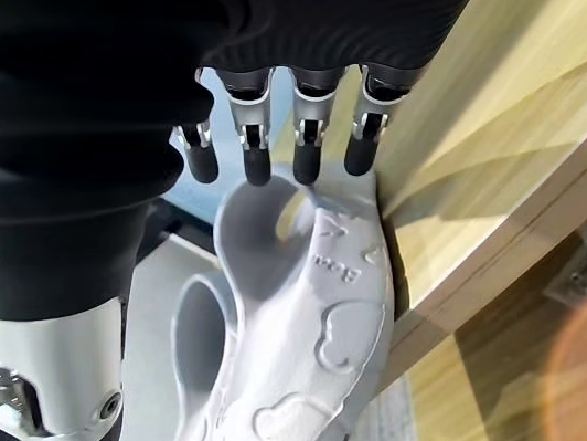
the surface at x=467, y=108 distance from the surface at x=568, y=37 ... 0.041 m
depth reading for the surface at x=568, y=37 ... 0.112 m
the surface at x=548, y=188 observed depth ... 0.102 m
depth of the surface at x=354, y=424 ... 0.117 m
